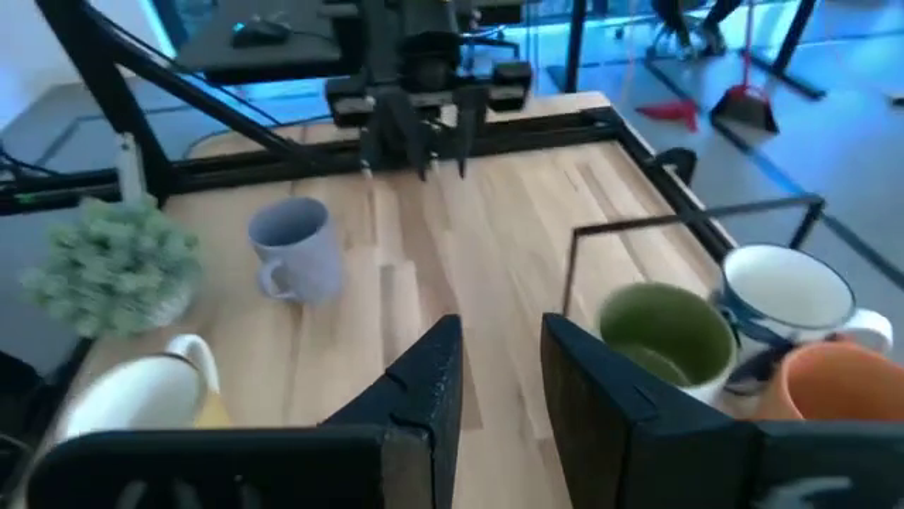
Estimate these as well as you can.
Q1. Does the end effector need a leftward or rightward shift to align with the white blue-rimmed mug seen at [786, 301]?
A1. Right

Q2. Is the orange mug seen at [836, 382] leftward or rightward of the gripper?
A2. Right

Q3. Is the orange mug seen at [836, 382] higher or lower than the gripper's aim point in the wrist camera, and by what distance?
A3. Down by 0.133 metres

Q4. If the gripper moves 0.1 metres in the direction it points, is it still short of the orange mug seen at [836, 382], or not?
A4. Yes

Q5. How far forward, along the gripper's axis, is the white blue-rimmed mug seen at [786, 301] from the tips of the jaws?
A5. Approximately 0.194 metres

